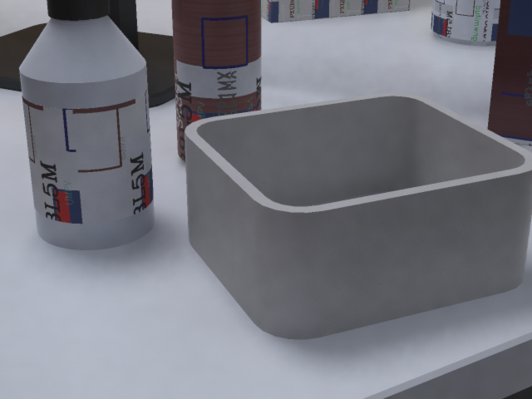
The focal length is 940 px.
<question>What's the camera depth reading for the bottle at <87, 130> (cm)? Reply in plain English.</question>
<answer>About 45.4 cm.</answer>
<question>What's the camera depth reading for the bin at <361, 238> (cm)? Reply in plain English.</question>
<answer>About 39.4 cm.</answer>
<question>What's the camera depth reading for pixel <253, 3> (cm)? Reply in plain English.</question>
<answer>About 54.4 cm.</answer>
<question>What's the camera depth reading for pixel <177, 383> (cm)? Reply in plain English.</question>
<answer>About 37.4 cm.</answer>
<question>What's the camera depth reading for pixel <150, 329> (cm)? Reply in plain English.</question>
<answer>About 41.1 cm.</answer>
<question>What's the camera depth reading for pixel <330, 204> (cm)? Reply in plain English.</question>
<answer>About 38.6 cm.</answer>
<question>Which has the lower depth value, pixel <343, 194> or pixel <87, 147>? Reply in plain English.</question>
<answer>Pixel <87, 147> is the nearer one.</answer>
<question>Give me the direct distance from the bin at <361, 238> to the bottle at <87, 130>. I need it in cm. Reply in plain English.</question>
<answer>They're about 14.9 cm apart.</answer>
